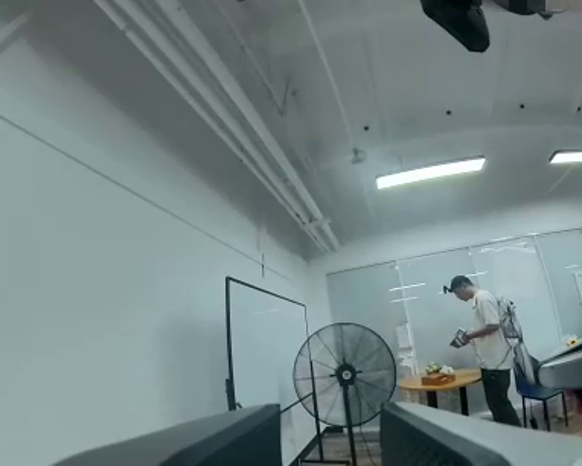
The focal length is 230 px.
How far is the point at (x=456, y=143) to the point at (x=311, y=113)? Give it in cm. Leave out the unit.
189
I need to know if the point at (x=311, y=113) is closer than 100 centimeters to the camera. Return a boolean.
False
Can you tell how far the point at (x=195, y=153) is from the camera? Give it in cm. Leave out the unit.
190
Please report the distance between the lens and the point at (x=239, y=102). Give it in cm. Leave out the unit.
147
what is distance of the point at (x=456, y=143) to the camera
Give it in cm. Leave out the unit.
259
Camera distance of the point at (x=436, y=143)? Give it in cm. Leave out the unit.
268
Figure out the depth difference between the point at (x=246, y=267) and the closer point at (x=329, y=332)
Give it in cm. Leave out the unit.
50
